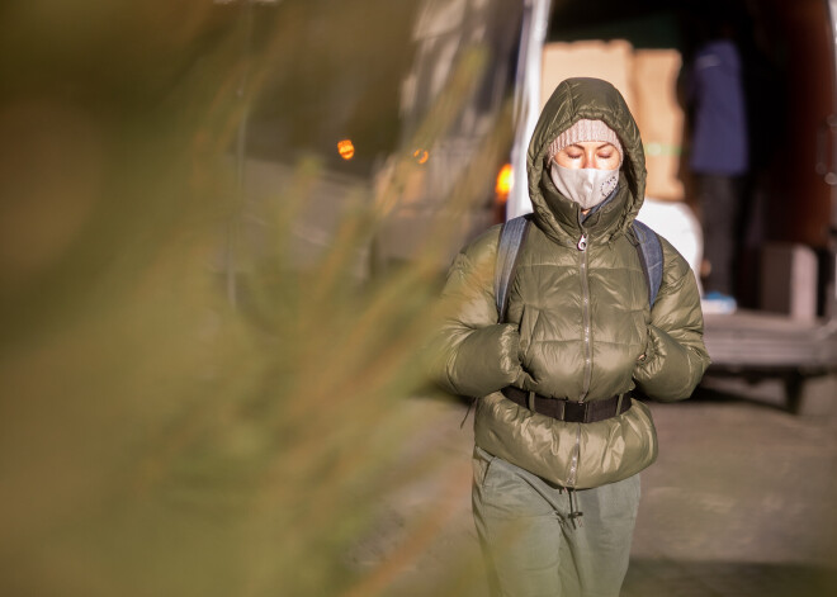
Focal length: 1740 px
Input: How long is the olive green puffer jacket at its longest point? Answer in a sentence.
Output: It's about 0.9m long.
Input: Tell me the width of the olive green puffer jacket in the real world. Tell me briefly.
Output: roughly 0.5m
